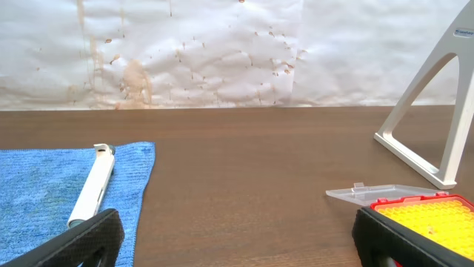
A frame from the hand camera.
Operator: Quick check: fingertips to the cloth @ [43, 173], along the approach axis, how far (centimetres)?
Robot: 20.9 centimetres.
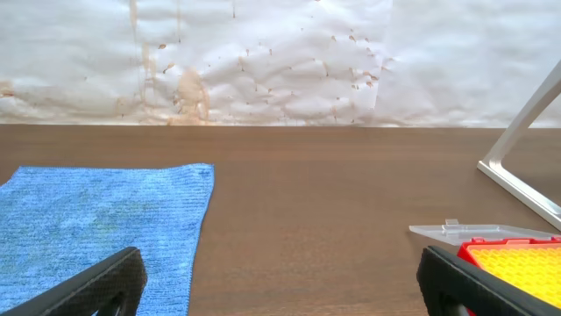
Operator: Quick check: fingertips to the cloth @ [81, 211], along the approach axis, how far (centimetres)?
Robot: 20.2 centimetres.
